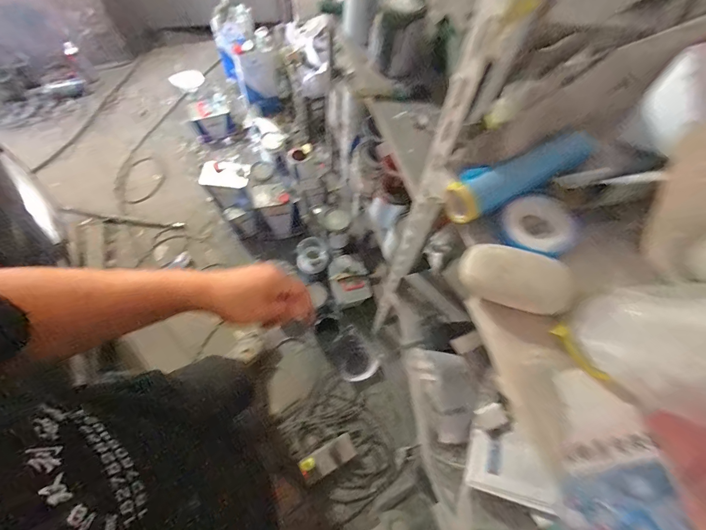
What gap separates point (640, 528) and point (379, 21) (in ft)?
2.758

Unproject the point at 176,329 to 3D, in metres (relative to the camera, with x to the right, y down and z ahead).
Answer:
(-0.659, 0.240, 1.311)

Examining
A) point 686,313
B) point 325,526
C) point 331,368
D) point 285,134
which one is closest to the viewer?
point 686,313

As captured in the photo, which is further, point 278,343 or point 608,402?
point 278,343

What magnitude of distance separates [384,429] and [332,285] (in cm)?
54.6

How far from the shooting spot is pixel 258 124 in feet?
5.715

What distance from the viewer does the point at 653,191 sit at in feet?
1.057

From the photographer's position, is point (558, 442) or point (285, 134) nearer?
point (558, 442)

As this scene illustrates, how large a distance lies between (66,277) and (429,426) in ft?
2.160

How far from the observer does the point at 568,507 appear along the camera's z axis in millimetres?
264

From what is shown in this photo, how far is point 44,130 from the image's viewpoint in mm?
1717

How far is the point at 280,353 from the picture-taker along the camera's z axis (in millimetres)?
1388

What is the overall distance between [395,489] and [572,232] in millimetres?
1162

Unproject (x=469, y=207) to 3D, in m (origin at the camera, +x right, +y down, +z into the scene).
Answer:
(0.118, -0.059, 0.355)

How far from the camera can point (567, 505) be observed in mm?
265

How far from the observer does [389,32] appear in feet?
2.384

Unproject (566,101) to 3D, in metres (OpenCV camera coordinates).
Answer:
(0.221, -0.169, 0.364)

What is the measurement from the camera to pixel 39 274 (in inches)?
12.83

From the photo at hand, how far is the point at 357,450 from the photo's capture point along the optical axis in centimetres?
121.2

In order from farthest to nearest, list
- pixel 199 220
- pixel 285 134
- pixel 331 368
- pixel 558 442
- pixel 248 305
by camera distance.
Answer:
pixel 285 134, pixel 199 220, pixel 331 368, pixel 248 305, pixel 558 442

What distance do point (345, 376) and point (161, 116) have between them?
5.009ft

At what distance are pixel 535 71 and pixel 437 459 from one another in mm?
682

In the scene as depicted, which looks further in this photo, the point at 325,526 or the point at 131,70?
the point at 131,70
